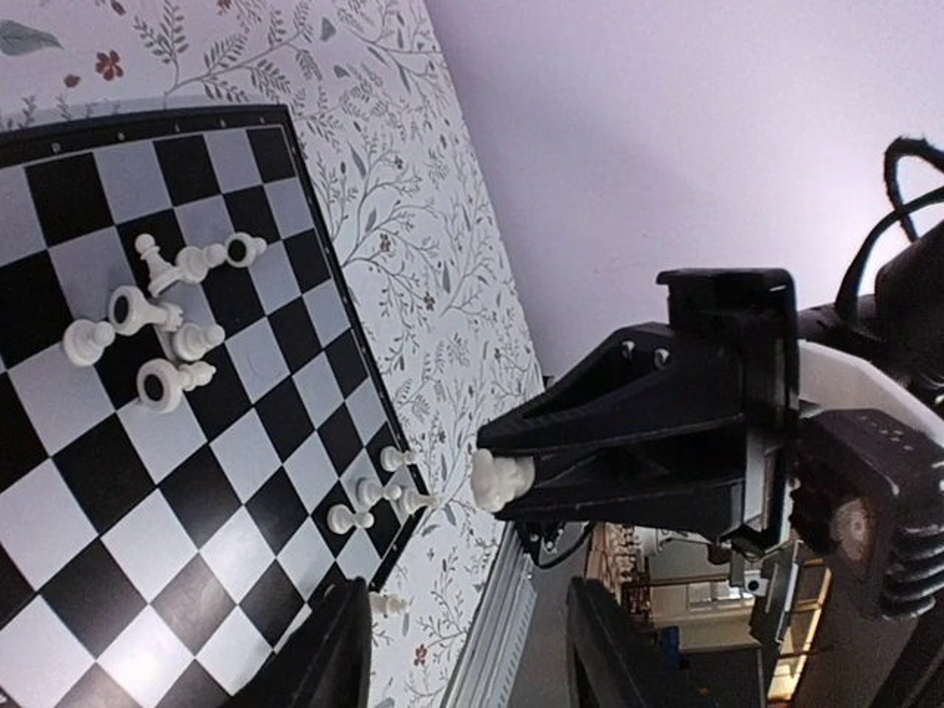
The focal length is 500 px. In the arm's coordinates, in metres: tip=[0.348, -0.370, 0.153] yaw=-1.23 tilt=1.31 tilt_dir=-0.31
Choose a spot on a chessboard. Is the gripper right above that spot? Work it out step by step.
Chessboard: pixel (168, 546)
Going straight down, the gripper lands at: (135, 555)
Gap right in the picture ≈ 0.016 m
Gap up in the picture ≈ 0.005 m
Picture right, in the arm's axes = (cos(yaw), sin(yaw)) = (cos(-1.23), sin(-1.23)) = (0.334, -0.942)
Picture up, in the arm's axes = (-sin(yaw), cos(yaw)) = (0.942, 0.334)
Move = gap right × picture right + gap up × picture up = 0.016 × (0.334, -0.942) + 0.005 × (0.942, 0.334) = (0.010, -0.013) m
New position = tip + move = (0.348, -0.370) + (0.010, -0.013) = (0.358, -0.383) m
Length of the move = √(0.010² + (-0.013)²) = 0.016 m
Lined up (within 0.02 m)? 0.016 < 0.02, so yes
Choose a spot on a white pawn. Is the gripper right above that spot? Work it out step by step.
White pawn: pixel (86, 338)
Going straight down, the gripper lands at: (135, 555)
Gap right in the picture ≈ -0.039 m
Gap up in the picture ≈ 0.068 m
Picture right, in the arm's axes = (cos(yaw), sin(yaw)) = (cos(-1.23), sin(-1.23)) = (0.334, -0.942)
Picture up, in the arm's axes = (-sin(yaw), cos(yaw)) = (0.942, 0.334)
Move = gap right × picture right + gap up × picture up = -0.039 × (0.334, -0.942) + 0.068 × (0.942, 0.334) = (0.051, 0.059) m
New position = tip + move = (0.348, -0.370) + (0.051, 0.059) = (0.399, -0.311) m
Length of the move = √(0.051² + 0.059²) = 0.078 m
Lined up (within 0.02 m)? 0.078 ≥ 0.02, so no
